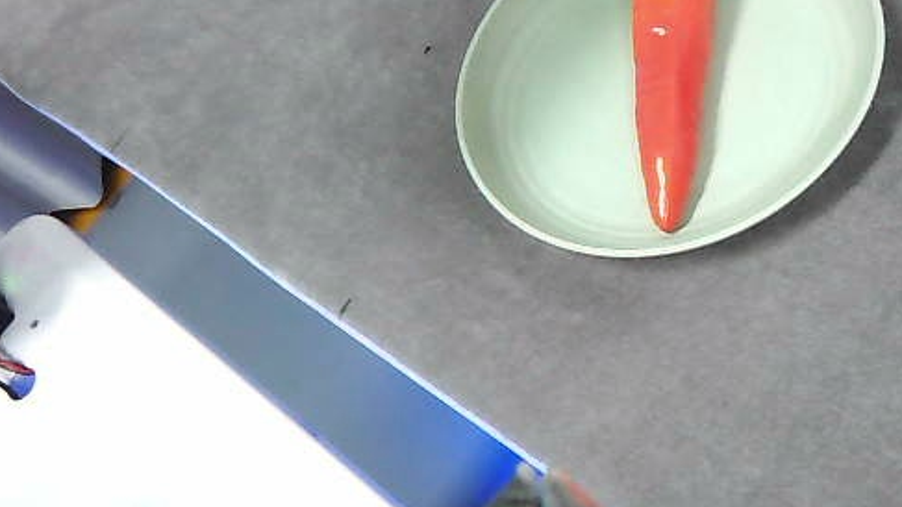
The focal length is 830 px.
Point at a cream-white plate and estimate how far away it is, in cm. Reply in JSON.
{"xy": [545, 93], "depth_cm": 43.2}
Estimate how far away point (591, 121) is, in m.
0.416
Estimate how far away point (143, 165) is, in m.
0.504
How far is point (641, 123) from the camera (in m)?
0.378
